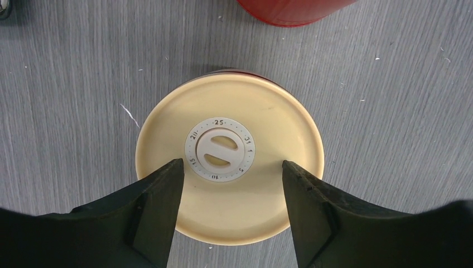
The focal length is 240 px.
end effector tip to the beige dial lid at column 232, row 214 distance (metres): 0.037
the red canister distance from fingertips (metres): 0.096
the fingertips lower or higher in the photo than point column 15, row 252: higher
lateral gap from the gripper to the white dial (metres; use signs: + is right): -0.007
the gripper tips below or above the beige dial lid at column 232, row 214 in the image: above
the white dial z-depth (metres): 0.146
